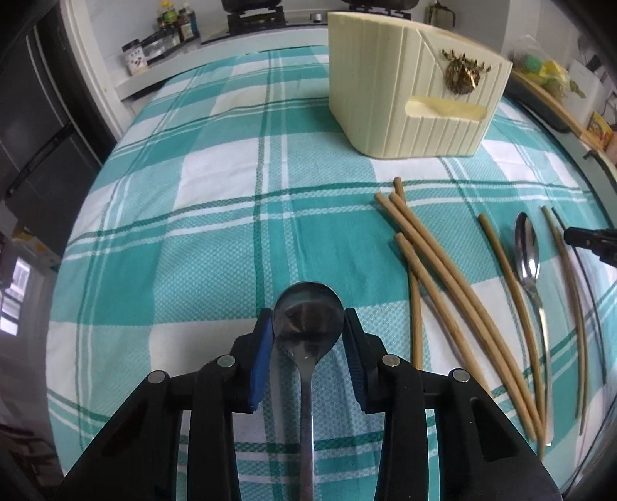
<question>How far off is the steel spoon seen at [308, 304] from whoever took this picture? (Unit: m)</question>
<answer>About 0.111 m</answer>
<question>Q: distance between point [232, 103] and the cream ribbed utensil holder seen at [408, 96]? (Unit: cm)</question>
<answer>About 24.4 cm</answer>
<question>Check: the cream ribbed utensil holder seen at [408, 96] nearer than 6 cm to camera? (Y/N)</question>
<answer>N</answer>
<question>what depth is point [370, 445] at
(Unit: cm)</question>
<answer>About 9.7 cm</answer>
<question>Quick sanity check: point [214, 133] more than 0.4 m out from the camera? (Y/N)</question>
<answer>N</answer>
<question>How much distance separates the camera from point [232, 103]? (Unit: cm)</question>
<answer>About 27.4 cm</answer>
